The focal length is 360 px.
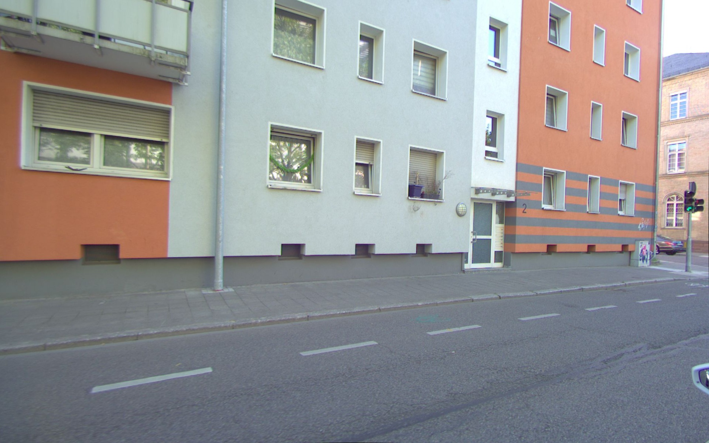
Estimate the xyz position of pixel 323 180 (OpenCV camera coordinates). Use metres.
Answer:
(-0.78, -0.99, 8.51)

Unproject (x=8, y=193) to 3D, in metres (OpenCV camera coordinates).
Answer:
(-5.57, -0.46, 5.81)

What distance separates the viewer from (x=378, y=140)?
9.24 metres

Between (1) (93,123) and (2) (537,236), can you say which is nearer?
(1) (93,123)

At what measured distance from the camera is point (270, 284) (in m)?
7.80

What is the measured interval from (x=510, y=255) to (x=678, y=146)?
2827 cm

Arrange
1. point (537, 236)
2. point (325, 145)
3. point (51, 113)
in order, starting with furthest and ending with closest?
point (537, 236) > point (325, 145) > point (51, 113)

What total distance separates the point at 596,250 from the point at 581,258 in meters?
1.17

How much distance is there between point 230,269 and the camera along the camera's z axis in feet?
25.2

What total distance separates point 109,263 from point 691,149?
38.1m

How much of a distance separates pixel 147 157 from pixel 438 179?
7177 millimetres

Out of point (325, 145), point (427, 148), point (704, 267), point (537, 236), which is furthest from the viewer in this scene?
point (704, 267)

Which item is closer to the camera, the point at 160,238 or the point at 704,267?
the point at 160,238

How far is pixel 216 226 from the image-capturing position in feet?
23.4

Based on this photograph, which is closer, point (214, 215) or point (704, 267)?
point (214, 215)

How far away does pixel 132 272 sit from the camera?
6.78 metres

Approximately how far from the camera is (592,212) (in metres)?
14.2

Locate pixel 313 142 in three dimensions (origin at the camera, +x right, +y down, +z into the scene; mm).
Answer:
(-1042, -1865, 8620)

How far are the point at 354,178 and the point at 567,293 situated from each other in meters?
5.81

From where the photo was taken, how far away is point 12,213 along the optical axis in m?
5.83

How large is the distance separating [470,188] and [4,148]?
1039cm

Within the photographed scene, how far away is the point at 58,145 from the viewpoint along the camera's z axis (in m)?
6.43

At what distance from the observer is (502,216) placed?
12240 millimetres
